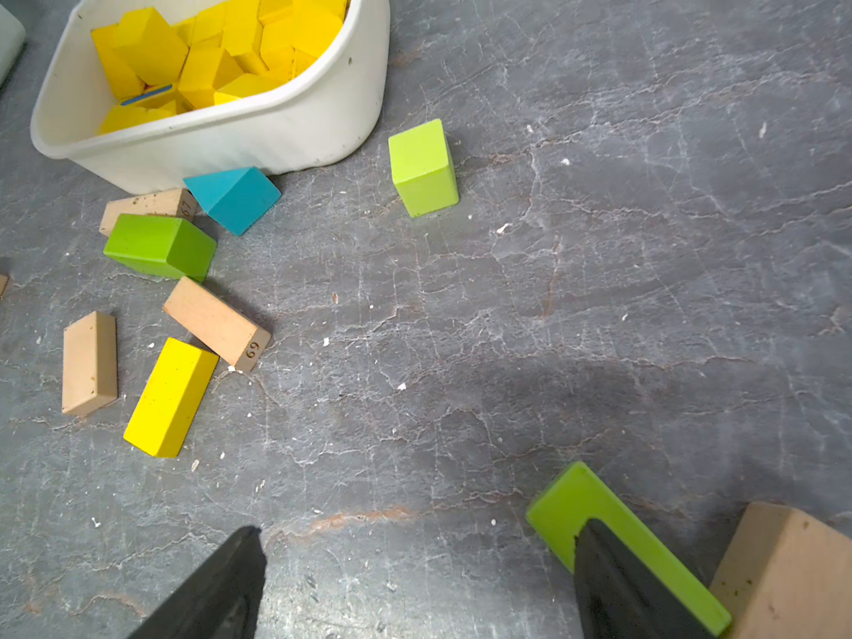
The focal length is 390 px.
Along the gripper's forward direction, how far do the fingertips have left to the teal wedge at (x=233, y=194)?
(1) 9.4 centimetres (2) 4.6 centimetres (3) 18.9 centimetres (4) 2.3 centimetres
(3)

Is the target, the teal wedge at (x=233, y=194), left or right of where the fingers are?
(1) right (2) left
(2)

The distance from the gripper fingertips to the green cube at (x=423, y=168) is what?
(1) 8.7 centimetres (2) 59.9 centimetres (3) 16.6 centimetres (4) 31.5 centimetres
(3)

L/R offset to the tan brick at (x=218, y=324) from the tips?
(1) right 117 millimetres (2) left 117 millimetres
(2)

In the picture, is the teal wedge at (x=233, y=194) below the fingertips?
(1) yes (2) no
(2)

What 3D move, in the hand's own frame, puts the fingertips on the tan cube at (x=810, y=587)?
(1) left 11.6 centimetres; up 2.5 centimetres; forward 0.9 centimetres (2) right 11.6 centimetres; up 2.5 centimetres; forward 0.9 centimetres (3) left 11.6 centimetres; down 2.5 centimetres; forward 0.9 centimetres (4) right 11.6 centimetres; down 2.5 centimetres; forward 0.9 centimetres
(4)

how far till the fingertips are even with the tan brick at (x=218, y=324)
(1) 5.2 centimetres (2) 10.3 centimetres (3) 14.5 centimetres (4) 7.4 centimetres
(3)

